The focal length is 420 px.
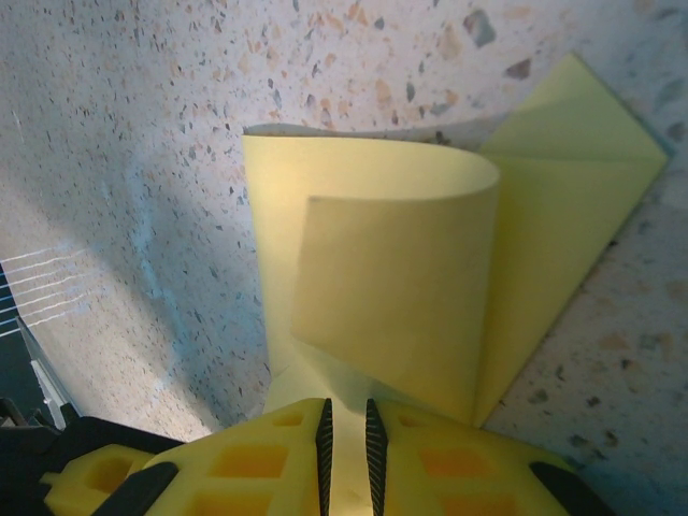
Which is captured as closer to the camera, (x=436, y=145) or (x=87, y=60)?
(x=436, y=145)

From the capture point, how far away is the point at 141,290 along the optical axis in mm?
179

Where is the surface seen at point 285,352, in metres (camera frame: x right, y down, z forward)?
(-0.016, 0.023, 0.109)

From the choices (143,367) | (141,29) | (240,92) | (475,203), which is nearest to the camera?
(475,203)

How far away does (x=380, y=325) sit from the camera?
0.081m

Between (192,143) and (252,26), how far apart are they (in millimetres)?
40

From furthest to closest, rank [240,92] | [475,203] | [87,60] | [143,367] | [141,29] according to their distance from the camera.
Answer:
[143,367]
[87,60]
[141,29]
[240,92]
[475,203]

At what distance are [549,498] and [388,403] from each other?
35 millimetres

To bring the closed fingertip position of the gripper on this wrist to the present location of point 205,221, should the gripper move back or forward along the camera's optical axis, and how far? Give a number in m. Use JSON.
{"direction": "forward", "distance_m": 0.027}

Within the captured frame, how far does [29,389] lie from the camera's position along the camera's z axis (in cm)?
66.3

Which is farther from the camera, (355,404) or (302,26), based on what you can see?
(355,404)

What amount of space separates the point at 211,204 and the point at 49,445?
8.4cm

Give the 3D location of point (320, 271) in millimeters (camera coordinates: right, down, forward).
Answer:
(-5, 2, 88)

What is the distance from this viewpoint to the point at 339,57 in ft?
0.229

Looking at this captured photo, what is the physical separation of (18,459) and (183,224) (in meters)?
0.078

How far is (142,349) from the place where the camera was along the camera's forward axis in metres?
0.206

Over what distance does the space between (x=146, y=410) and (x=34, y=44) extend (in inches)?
7.42

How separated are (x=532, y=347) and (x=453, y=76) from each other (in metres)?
0.041

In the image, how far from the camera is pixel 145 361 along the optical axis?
210mm

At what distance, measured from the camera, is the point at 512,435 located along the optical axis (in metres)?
0.070

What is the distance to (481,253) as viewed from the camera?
2.46 inches

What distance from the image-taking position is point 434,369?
76mm

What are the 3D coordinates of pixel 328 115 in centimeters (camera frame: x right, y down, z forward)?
(-0.3, -2.6, 7.6)

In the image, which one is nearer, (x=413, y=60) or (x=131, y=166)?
(x=413, y=60)

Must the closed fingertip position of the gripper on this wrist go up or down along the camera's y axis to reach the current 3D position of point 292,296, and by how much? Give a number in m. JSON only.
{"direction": "up", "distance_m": 0.027}

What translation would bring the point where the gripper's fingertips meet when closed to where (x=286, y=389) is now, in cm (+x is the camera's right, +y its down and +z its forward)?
(-1.8, 0.0, 2.2)

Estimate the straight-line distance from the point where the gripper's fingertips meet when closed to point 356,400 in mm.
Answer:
4
